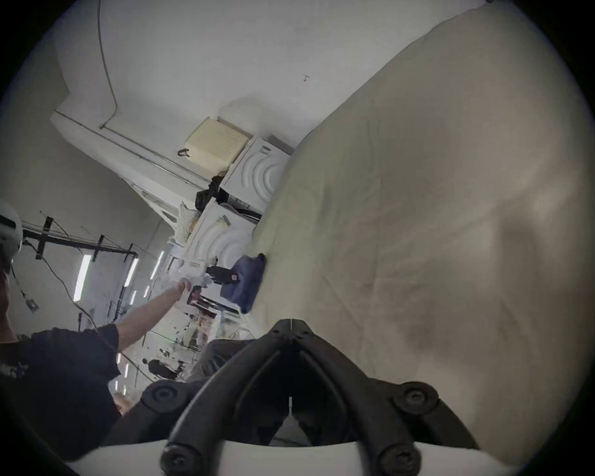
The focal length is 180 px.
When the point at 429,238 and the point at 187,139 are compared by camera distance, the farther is the point at 187,139.
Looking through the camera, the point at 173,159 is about 171cm away.
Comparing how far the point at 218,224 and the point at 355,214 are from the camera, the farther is the point at 218,224.
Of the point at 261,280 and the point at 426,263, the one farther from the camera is the point at 261,280.
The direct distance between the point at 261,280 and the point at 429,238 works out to 45cm.
